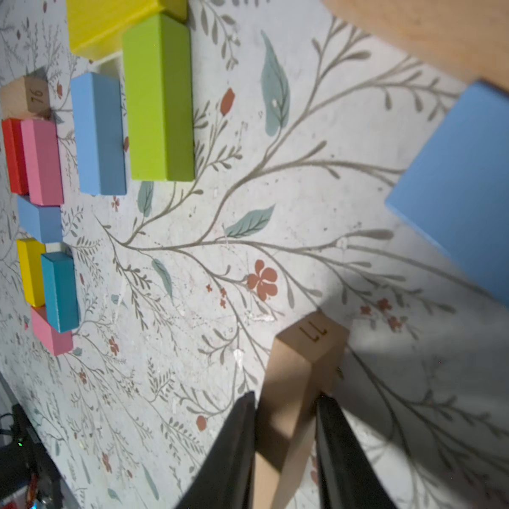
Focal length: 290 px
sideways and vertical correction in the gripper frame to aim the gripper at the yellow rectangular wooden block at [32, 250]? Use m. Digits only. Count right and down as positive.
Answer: -0.248, 0.034
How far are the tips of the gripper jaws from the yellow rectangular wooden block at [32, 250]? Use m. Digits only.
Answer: 0.308
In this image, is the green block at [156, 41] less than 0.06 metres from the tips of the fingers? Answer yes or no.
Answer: No.
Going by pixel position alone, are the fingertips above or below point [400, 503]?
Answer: Above.
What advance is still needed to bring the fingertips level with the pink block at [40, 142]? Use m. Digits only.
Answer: 0.164
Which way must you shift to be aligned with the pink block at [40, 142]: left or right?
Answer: left
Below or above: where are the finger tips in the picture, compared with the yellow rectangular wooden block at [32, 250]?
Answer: Below.
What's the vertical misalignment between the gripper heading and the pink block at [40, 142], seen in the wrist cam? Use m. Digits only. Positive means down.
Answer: -0.059
